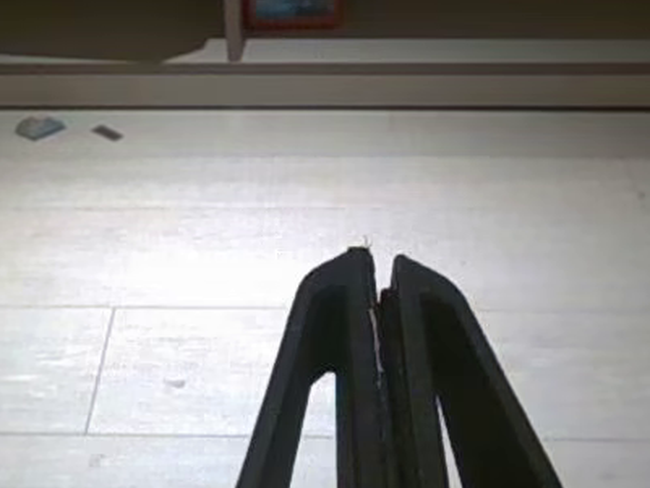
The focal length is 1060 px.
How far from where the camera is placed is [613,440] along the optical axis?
1.018m

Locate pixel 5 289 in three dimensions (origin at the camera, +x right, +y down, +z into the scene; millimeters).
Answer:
(-367, 52, 1194)

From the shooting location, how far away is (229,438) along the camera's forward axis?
100.5 centimetres

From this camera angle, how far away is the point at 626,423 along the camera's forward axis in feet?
3.409

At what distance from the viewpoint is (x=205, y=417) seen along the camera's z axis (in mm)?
1035

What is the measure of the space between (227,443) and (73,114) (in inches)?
27.45

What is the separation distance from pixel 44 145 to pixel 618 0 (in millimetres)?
892

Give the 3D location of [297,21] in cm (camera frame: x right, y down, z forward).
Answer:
(-4.2, -32.3, 157.6)

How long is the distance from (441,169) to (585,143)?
216 mm

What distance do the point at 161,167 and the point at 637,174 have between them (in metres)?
0.630

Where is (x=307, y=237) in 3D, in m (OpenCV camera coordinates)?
(-0.023, -0.006, 1.284)

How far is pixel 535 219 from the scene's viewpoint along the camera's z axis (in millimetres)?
1322

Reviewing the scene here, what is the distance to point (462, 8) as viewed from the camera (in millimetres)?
1644

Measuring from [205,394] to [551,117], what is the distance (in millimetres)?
729

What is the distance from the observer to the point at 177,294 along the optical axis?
3.915ft

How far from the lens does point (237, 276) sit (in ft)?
3.996

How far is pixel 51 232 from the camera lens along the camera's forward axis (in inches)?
50.57
